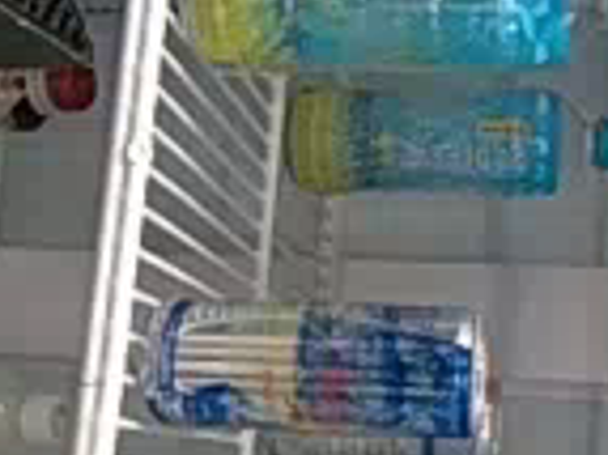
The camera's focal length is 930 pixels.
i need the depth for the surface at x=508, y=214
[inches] 27.2 in
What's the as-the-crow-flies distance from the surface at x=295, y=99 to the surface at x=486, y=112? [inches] 4.5 in
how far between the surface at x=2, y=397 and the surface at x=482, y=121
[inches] 12.4 in
